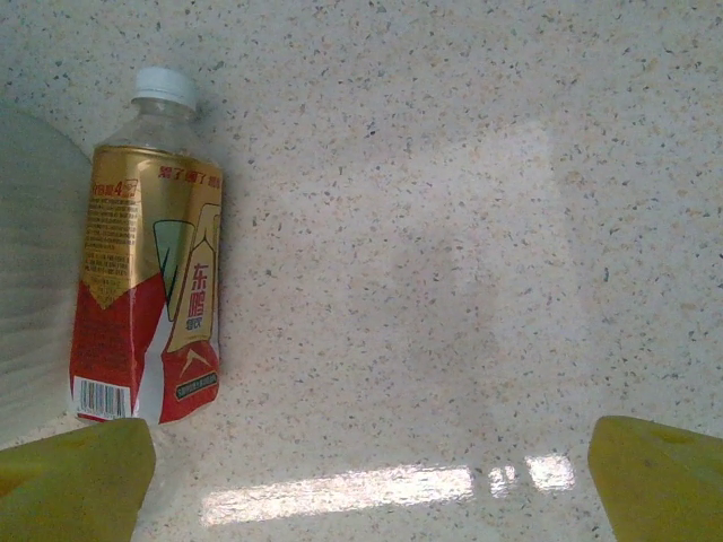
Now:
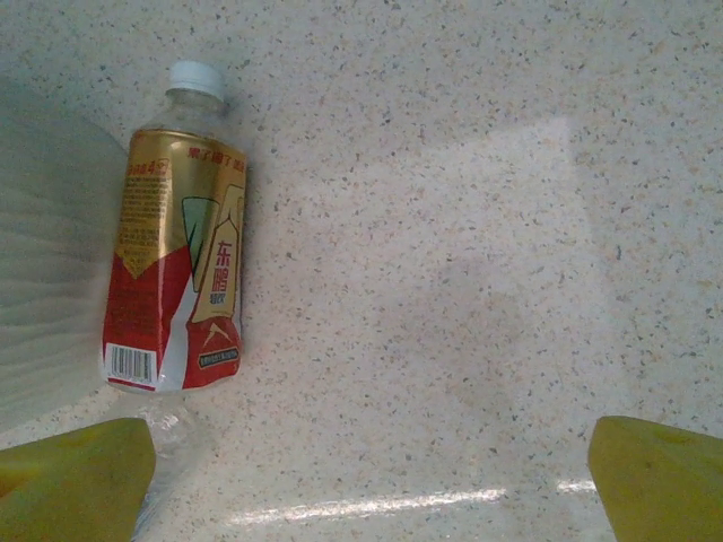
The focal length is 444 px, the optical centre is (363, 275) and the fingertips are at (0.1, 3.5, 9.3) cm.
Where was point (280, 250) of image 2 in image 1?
[259, 267]
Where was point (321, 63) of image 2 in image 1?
[301, 68]
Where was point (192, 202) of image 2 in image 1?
[164, 226]
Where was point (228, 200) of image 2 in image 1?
[204, 220]
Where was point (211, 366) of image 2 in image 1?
[189, 396]
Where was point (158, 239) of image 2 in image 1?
[128, 268]
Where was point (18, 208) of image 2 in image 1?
out of view
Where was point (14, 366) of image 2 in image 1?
out of view
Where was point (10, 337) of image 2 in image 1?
out of view
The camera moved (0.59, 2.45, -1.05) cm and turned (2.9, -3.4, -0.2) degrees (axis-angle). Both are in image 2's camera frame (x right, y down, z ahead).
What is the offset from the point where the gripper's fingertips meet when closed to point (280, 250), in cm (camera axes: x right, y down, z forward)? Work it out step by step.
Match in image 1: (259, 267)
Lens distortion: small
Corrected for the turn = (259, 267) rotated by (-2.9, 3.4, 0.2) degrees = (286, 289)
Disparity in y = 289 - 250 = 39 px
Pixels from centre = 289 - 275 = 14 px
Depth = (focal length * move down - pixels from centre * move ahead) / disparity = (444 * 2.45 - 14 * (-1.05)) / 39 = (1087.8 - (-14.7)) / 39 = 1102.5 / 39 = 28.3 cm
Right of the camera = (x - centre x) * depth / focal length = (280 - 363) * 28.3 / 444 = -5.3 cm
Down from the camera = (y - centre y) * depth / focal length = (250 - 275) * 28.3 / 444 = -1.6 cm
Offset = (right, down, depth) - fingertips = (-5.3, -1.6, 28.3) - (0.1, 3.5, 9.3) = (-5.4, -5.1, 19.0) cm
Between the fingers? no
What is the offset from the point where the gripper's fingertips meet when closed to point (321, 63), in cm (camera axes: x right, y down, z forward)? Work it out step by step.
Match in image 1: (301, 68)
Lens distortion: small
Corrected for the turn = (301, 68) rotated by (-2.9, 3.4, 0.2) degrees = (329, 96)
Disparity in y = 96 - 63 = 33 px
Pixels from centre = 96 - 275 = -179 px
Depth = (focal length * move down - pixels from centre * move ahead) / disparity = (444 * 2.45 - (-179) * (-1.05)) / 33 = (1087.8 - 187.95) / 33 = 899.85 / 33 = 27.3 cm
Right of the camera = (x - centre x) * depth / focal length = (321 - 363) * 27.3 / 444 = -2.6 cm
Down from the camera = (y - centre y) * depth / focal length = (63 - 275) * 27.3 / 444 = -13.0 cm
Offset = (right, down, depth) - fingertips = (-2.6, -13.0, 27.3) - (0.1, 3.5, 9.3) = (-2.7, -16.5, 18.0) cm
Between the fingers? no
